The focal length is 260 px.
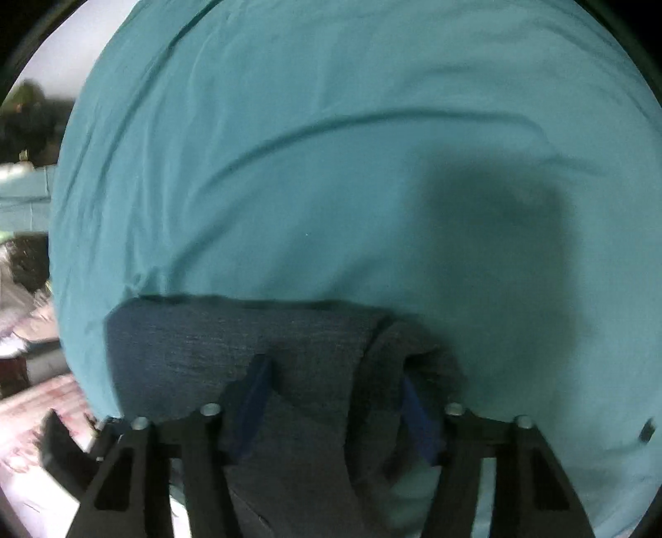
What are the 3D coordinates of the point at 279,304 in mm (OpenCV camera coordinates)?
(-26, 7, 132)

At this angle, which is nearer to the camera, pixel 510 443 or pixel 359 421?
pixel 510 443

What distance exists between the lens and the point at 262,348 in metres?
0.113

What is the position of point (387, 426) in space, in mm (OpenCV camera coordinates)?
(25, 59, 98)

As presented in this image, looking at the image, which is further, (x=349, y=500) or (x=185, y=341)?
(x=185, y=341)

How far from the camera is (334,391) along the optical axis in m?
0.099

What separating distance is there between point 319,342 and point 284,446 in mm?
49

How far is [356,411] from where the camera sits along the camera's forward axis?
102mm

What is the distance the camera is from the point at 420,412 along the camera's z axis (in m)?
0.076

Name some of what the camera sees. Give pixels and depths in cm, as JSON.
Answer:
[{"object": "jeans", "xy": [232, 344], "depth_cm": 11.8}]

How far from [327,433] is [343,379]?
0.080ft

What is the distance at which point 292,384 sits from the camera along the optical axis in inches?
4.10

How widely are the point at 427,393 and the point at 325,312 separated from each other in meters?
0.060

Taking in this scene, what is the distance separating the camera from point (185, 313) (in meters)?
0.133

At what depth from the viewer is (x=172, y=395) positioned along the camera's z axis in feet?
0.375

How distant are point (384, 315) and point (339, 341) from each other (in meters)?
0.026

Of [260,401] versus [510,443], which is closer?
[510,443]

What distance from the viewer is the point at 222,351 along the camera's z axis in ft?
0.386
